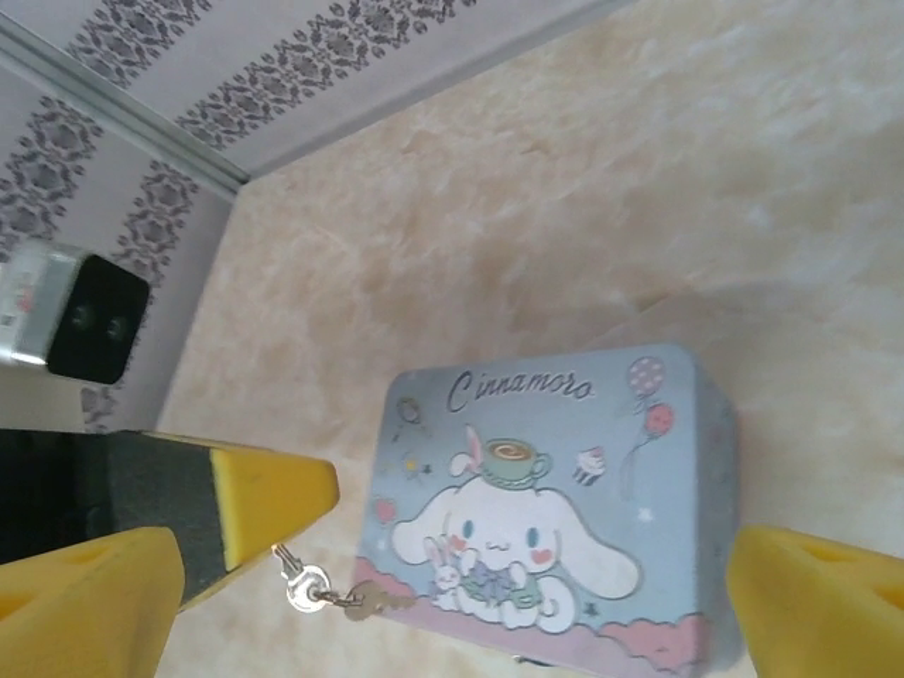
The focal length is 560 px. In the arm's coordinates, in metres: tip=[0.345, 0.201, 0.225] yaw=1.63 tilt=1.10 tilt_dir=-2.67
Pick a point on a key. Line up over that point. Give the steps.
Key: at (370, 605)
Where the gripper would land: (709, 600)
Gap right in the image ≈ -0.162 m
Gap up in the image ≈ 0.007 m
Image right, in the arm's axes = (cos(yaw), sin(yaw)) = (cos(1.63), sin(1.63)) = (-0.059, 0.998)
Image up, in the arm's axes = (-sin(yaw), cos(yaw)) = (-0.998, -0.059)
Move = gap right · image right + gap up · image up = -0.162 · (-0.059, 0.998) + 0.007 · (-0.998, -0.059) = (0.003, -0.162) m
Target = tip + move = (0.345, 0.201) + (0.003, -0.162) = (0.348, 0.039) m
Length of the move = √(0.003² + (-0.162)²) = 0.162 m
Lined up before moving (within 0.02 m)? 0.162 ≥ 0.02, so no
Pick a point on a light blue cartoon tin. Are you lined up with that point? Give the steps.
Light blue cartoon tin: at (565, 424)
Where the gripper would land: (709, 600)
Gap right in the image ≈ -0.044 m
Gap up in the image ≈ 0.074 m
Image right, in the arm's axes = (cos(yaw), sin(yaw)) = (cos(1.63), sin(1.63)) = (-0.059, 0.998)
Image up, in the arm's axes = (-sin(yaw), cos(yaw)) = (-0.998, -0.059)
Move = gap right · image right + gap up · image up = -0.044 · (-0.059, 0.998) + 0.074 · (-0.998, -0.059) = (-0.071, -0.048) m
Target = tip + move = (0.345, 0.201) + (-0.071, -0.048) = (0.274, 0.153) m
Length of the move = √((-0.071)² + (-0.048)²) = 0.086 m
Lined up (within 0.02 m)? 0.086 ≥ 0.02, so no
